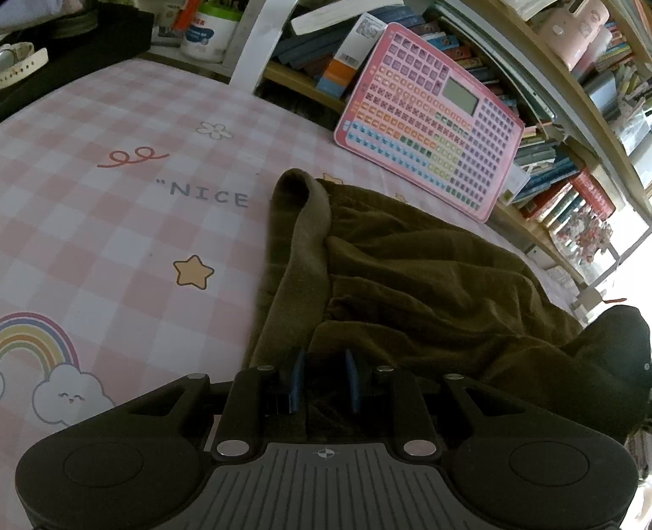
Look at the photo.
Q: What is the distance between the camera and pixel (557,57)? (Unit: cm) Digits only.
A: 31.7
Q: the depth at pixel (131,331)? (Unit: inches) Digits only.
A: 5.5
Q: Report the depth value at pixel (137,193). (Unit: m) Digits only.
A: 0.196
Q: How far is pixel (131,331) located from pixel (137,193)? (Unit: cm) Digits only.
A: 10.9
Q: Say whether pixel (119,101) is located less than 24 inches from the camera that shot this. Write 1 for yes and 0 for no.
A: 1
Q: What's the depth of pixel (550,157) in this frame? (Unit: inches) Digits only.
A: 20.2
